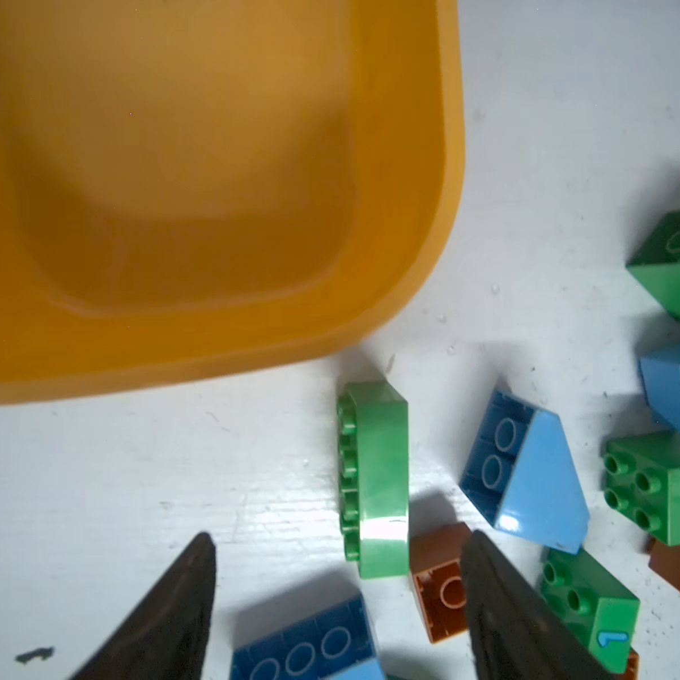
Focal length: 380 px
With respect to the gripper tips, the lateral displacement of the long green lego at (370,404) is 14 mm to the right.
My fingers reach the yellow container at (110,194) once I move 85 mm to the left, 66 mm up and 93 mm forward.
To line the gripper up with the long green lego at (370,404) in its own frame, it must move 2 mm up.
